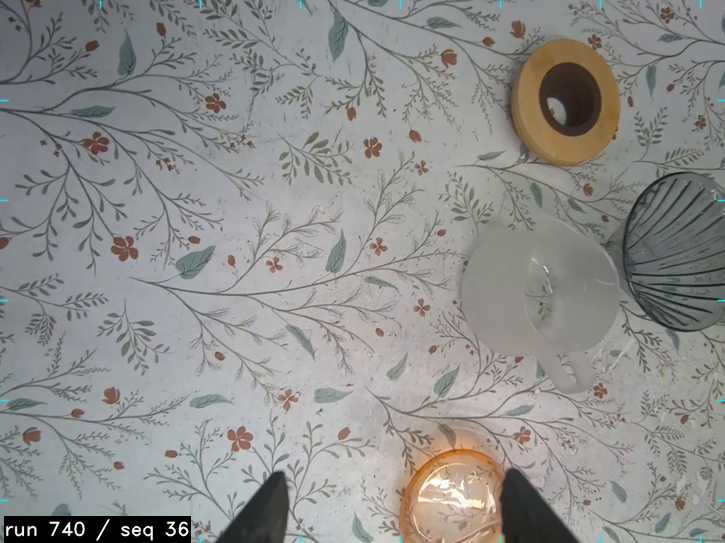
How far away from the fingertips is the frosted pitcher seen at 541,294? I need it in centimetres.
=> 27.4
